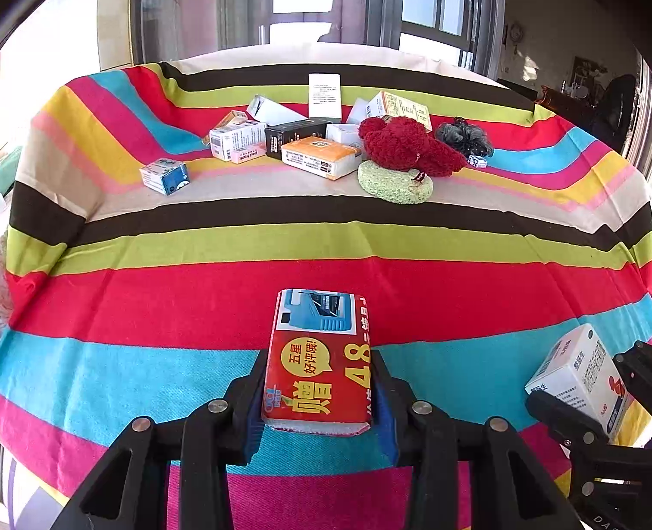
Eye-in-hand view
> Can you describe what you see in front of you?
I see a surface covered with a brightly coloured striped cloth. A group of small boxes and a few soft-looking items sit toward the far side, and a red box with Chinese writing is close to me. Windows and part of a room are visible in the background.
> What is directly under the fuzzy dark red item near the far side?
A rounded pale green item is directly under it.
> The striped cloth @ (149, 301) or the spot at pixel (537, 243): which one is nearer the camera?
striped cloth @ (149, 301)
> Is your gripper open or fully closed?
It is open, with its two fingers apart.
